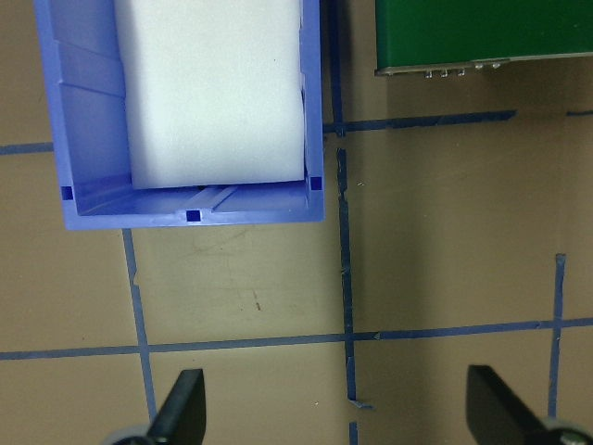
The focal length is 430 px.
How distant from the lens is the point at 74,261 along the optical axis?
0.47m

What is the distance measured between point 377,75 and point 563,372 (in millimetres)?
396

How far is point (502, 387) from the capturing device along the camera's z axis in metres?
0.12

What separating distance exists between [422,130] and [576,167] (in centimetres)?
16.4

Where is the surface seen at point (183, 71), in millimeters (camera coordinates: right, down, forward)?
(-112, -146, 413)

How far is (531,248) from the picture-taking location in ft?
1.51

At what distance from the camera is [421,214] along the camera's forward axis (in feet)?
1.49

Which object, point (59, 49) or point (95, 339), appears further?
point (95, 339)

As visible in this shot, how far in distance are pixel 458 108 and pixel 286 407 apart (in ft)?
1.26

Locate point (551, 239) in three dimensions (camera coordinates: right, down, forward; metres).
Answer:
(0.268, 0.018, 0.457)

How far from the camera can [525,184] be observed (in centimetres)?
44.5

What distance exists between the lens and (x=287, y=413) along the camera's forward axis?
0.51m

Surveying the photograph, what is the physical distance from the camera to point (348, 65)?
16.65 inches

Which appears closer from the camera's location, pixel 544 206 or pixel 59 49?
pixel 59 49

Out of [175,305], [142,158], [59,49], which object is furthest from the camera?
[175,305]

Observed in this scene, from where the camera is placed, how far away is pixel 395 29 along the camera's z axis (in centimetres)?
35.7

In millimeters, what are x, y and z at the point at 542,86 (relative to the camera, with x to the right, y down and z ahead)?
(239, -135, 423)

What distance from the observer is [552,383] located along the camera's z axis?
0.49 m

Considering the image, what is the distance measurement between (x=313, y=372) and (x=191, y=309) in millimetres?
159

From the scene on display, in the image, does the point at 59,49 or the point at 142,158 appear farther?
the point at 142,158

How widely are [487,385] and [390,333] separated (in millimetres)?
370

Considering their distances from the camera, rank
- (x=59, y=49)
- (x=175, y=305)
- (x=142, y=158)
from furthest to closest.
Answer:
(x=175, y=305) → (x=142, y=158) → (x=59, y=49)

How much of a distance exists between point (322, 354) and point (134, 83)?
13.79 inches
